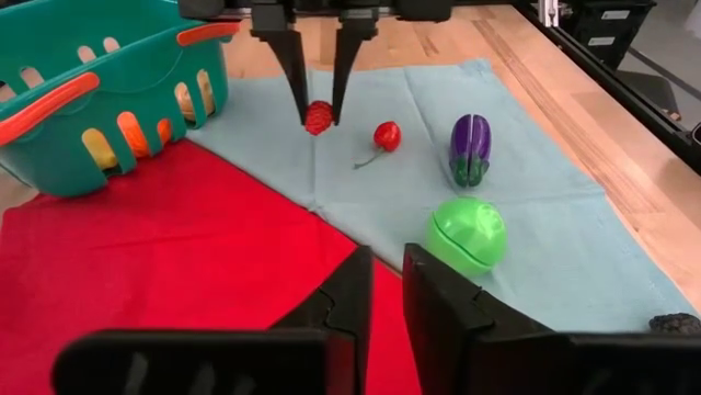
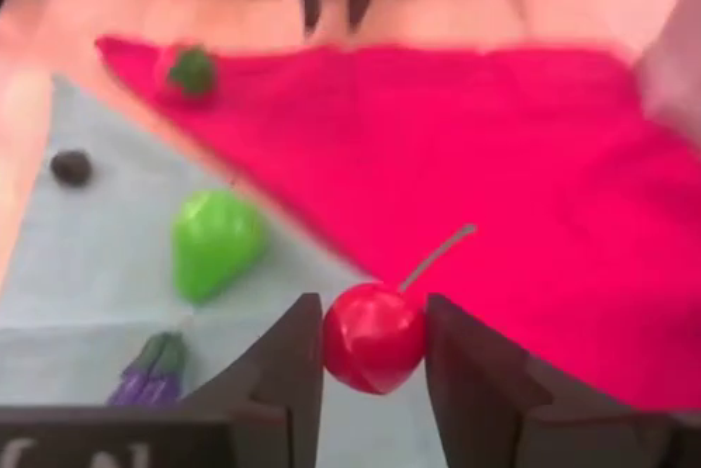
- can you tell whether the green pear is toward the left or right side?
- left
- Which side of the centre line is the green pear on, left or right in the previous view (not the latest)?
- right
